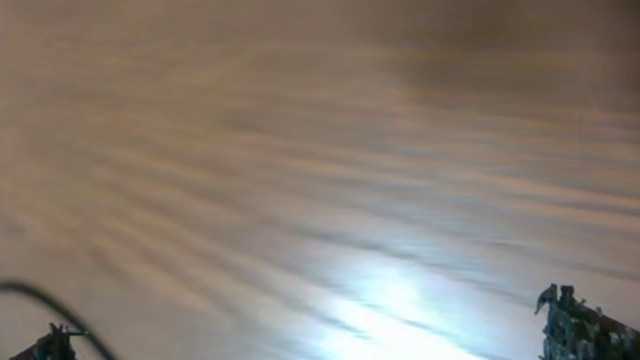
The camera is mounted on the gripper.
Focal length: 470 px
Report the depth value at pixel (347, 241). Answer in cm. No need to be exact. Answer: about 18 cm
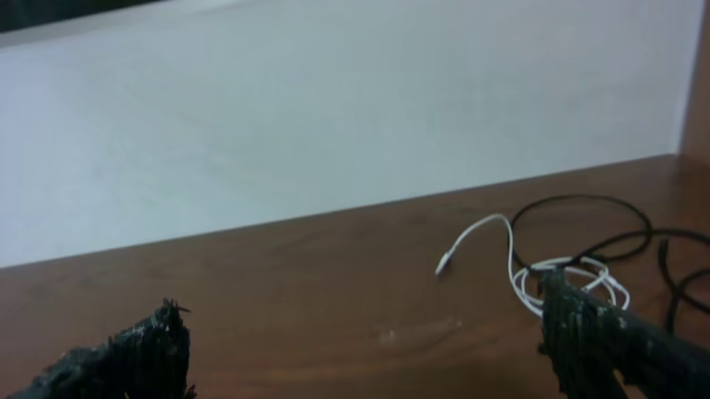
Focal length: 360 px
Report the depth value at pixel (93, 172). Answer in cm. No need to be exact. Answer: about 60 cm
